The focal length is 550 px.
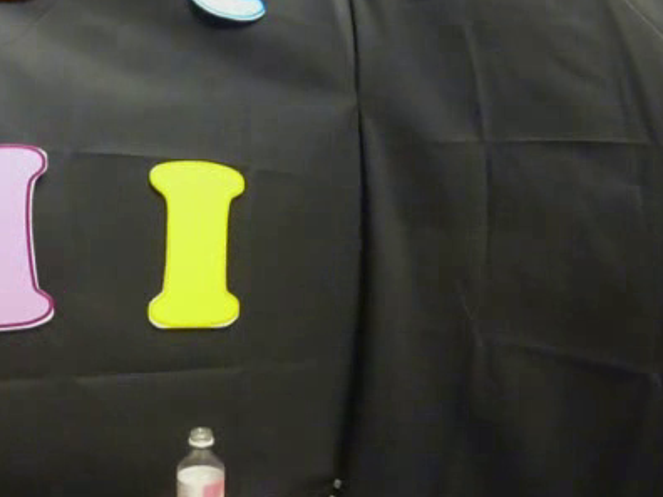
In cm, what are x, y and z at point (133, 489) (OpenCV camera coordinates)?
(-30.6, 44.3, 74.3)

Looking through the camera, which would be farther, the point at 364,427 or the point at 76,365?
the point at 364,427

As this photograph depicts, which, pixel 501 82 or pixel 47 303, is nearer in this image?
pixel 47 303

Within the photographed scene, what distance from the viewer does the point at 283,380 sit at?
94.9 centimetres

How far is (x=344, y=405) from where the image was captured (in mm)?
1041

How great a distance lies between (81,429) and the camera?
0.701 meters

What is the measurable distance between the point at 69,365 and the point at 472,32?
105.8 cm

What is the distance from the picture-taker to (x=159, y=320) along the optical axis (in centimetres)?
80.1

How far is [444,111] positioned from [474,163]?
5.46 inches

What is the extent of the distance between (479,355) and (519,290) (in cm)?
14.8

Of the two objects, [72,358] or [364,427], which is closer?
[72,358]

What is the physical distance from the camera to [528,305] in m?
0.889

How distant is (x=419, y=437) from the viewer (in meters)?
0.949

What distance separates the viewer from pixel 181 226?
843 millimetres

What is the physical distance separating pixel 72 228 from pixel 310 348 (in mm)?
497

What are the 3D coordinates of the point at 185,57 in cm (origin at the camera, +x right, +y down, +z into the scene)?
(-22.2, -39.6, 89.1)

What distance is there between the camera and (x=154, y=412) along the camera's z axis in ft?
2.563

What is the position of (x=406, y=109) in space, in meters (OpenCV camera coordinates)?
(0.176, -0.329, 1.095)

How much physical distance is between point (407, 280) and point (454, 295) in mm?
106

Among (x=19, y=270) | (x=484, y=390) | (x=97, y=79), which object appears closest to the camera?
(x=19, y=270)

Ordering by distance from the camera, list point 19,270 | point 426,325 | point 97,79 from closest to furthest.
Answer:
point 19,270, point 97,79, point 426,325

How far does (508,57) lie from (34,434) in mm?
1145

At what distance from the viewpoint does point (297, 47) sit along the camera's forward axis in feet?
3.493
